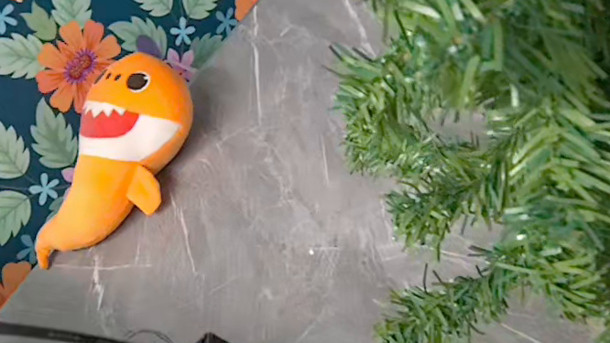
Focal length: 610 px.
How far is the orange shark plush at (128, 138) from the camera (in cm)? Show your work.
Physical size ~ 18.8 cm
Edges: (92, 244), (157, 58)
Size in the image = sqrt((157 - 92)**2 + (244 - 58)**2) = 197 px
Depth = focal length * physical size / size in the image = 610 * 18.8 / 197 = 58.2 cm
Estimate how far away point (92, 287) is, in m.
0.62
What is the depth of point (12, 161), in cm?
69.3
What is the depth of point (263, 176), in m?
0.60
